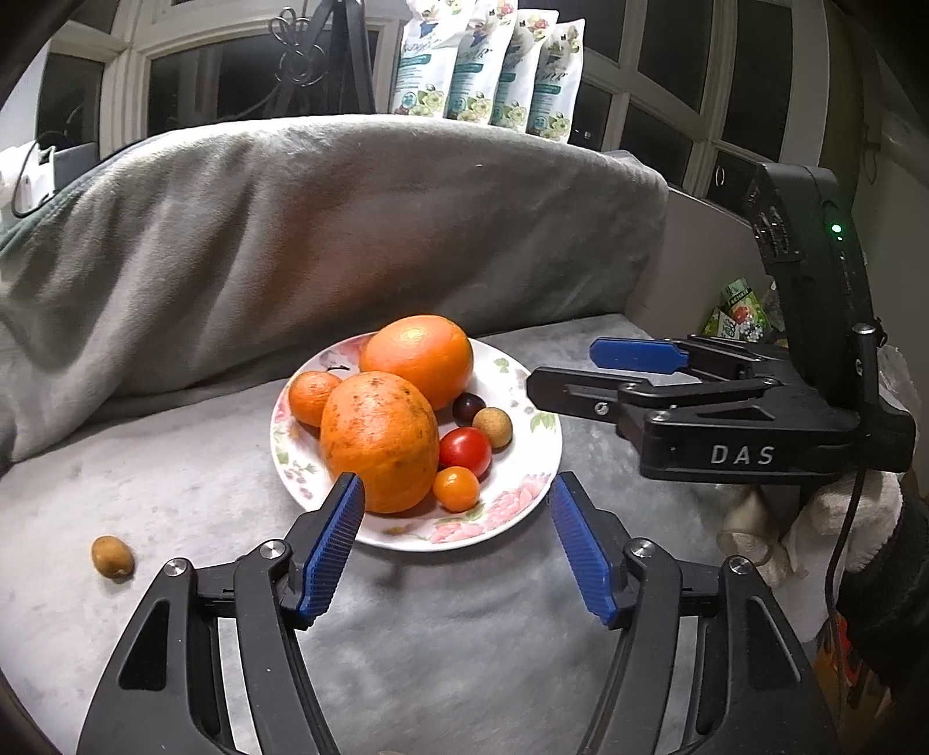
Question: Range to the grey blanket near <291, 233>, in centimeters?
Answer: 19.8 cm.

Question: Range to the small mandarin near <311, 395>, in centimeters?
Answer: 18.9 cm.

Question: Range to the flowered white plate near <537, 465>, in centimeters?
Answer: 20.3 cm.

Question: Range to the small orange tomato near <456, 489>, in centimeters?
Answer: 17.7 cm.

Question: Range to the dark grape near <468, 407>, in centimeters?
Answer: 24.1 cm.

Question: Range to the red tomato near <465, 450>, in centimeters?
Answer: 19.9 cm.

